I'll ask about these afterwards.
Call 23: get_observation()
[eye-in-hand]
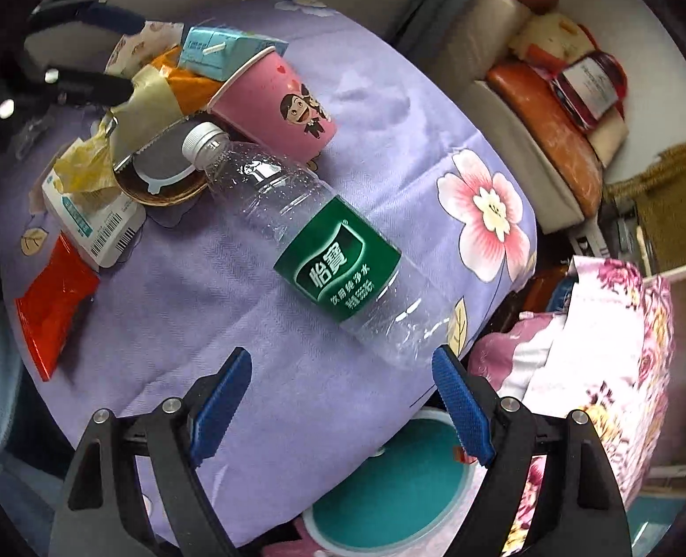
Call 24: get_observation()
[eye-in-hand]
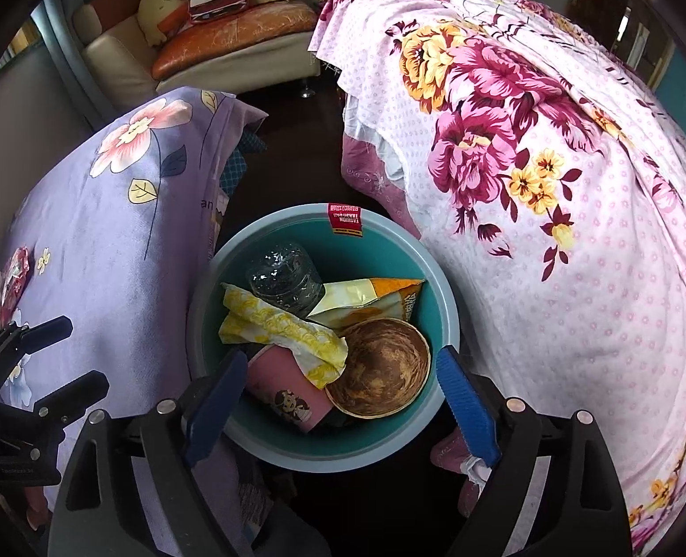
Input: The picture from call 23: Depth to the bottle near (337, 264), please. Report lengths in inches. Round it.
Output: 6
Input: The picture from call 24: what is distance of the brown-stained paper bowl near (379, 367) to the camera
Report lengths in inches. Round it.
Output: 11
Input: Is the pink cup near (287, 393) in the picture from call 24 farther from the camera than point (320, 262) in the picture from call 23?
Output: yes
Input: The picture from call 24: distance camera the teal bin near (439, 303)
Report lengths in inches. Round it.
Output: 9
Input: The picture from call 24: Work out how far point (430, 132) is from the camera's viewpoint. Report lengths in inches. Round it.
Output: 10
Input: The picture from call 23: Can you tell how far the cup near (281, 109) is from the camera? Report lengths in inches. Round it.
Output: 6
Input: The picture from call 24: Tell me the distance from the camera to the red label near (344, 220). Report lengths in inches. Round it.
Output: 10
